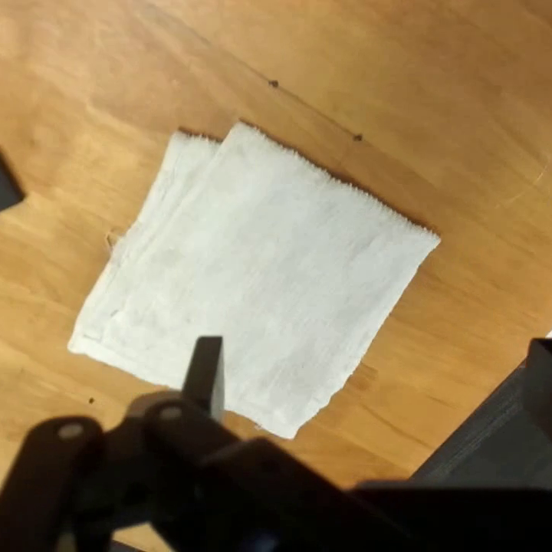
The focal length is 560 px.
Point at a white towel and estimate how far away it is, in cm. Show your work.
Location: (265, 259)
Opposite edges: (134, 224), (367, 347)
Size in pixels = √((367 − 134)² + (347 − 224)²) = 263 px
True size ≈ 21.1 cm
Depth = focal length × true size ÷ size in pixels = 560 × 21.1 ÷ 263 = 44.9 cm
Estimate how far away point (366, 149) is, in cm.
39.4
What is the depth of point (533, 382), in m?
0.155
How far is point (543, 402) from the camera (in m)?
0.149
